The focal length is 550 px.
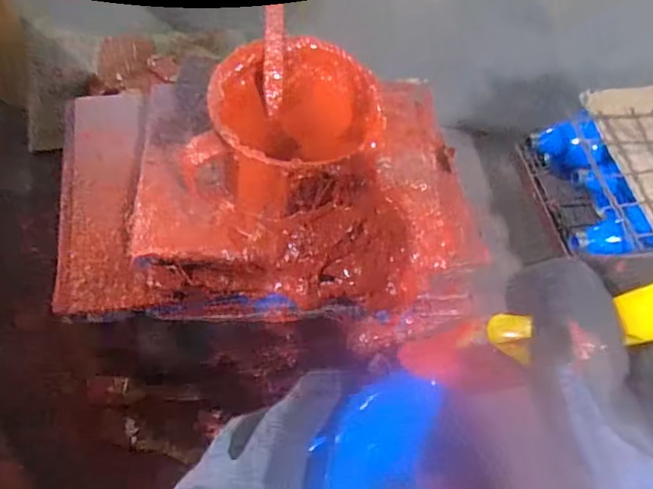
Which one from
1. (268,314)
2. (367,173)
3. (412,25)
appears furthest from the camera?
(412,25)

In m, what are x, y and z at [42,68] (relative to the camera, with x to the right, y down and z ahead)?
(-0.438, -0.271, 0.851)

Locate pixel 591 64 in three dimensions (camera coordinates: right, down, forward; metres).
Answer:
(0.527, -0.360, 1.099)

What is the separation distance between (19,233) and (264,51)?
0.594 metres

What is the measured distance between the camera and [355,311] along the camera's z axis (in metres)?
0.524

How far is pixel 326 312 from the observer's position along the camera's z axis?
528mm

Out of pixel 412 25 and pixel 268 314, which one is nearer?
pixel 268 314

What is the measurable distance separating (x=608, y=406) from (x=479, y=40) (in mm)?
967

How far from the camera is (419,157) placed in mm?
536

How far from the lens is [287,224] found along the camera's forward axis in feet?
1.495

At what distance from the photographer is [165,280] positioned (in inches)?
17.88

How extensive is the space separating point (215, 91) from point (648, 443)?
36.4cm

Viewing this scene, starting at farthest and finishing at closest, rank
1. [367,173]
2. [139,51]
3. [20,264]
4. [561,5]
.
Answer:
[561,5] > [139,51] > [20,264] > [367,173]

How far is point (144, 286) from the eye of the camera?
467 mm

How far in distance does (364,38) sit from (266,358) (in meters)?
0.654

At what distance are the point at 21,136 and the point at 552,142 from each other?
2.543ft

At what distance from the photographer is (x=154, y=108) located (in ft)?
1.709

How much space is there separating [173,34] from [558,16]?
2.515 feet

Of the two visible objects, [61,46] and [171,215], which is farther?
[61,46]

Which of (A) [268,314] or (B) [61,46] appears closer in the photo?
(A) [268,314]

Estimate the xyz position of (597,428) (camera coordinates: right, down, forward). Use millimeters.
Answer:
(82, 56, 168)

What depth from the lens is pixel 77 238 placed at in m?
0.484

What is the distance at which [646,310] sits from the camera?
0.533 feet
